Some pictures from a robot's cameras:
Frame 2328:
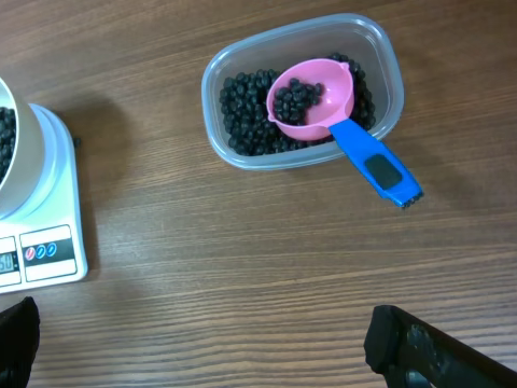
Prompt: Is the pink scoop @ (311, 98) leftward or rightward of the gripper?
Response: right

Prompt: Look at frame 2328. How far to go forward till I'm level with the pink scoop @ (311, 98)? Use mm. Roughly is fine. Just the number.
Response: 264

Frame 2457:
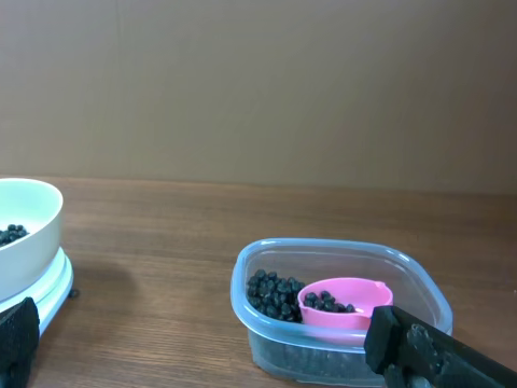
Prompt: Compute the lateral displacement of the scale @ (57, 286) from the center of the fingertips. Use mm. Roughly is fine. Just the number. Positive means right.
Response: -153

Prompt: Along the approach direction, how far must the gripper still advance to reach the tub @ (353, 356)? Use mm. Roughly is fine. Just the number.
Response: 100

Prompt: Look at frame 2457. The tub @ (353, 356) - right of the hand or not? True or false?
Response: True

